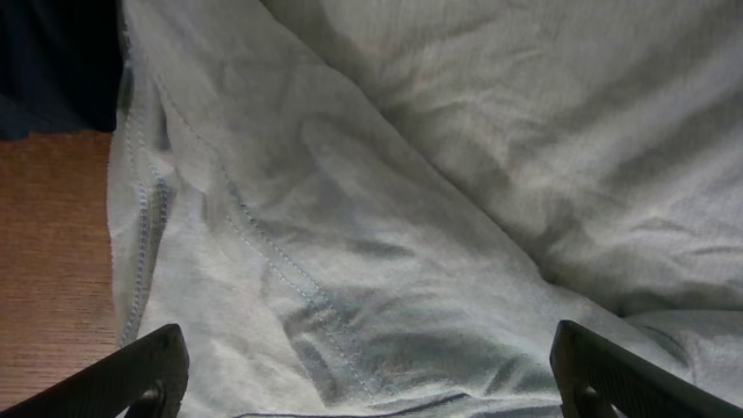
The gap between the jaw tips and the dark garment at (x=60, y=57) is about 0.112 m.
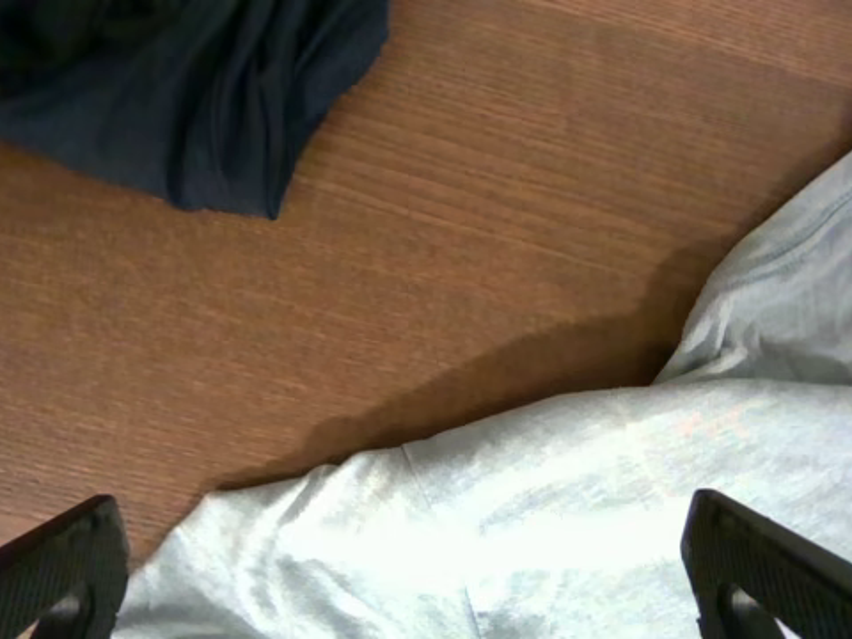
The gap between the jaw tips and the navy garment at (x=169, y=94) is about 0.169 m.
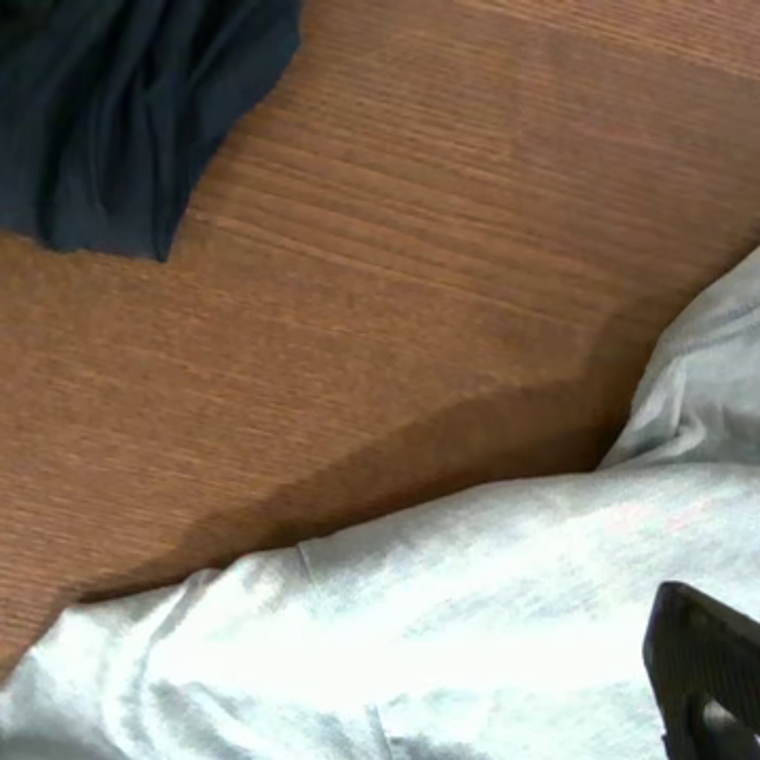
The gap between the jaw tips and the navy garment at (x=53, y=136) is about 0.165 m.
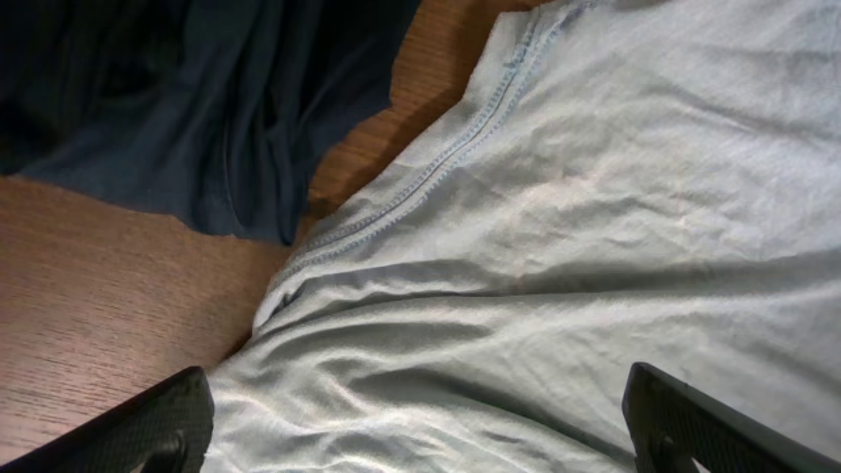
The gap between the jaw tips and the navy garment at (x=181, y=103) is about 0.122 m.
